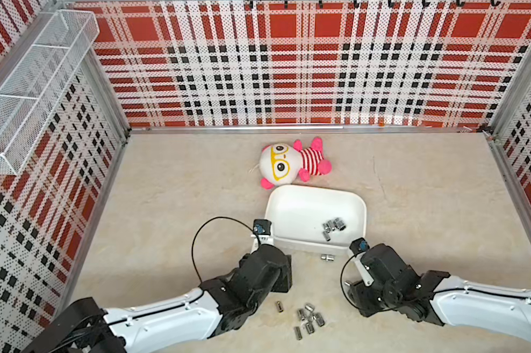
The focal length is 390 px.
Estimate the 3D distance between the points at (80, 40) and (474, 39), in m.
0.957
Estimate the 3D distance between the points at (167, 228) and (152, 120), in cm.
42.5
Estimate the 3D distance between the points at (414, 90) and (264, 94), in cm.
45.8
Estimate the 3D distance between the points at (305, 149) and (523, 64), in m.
0.648
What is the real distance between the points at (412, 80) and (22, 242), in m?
1.065
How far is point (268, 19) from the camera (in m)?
1.000
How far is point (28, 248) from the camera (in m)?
0.835
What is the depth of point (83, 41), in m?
0.836
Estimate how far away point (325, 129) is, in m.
1.316
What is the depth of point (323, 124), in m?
1.284
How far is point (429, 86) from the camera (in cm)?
117.9
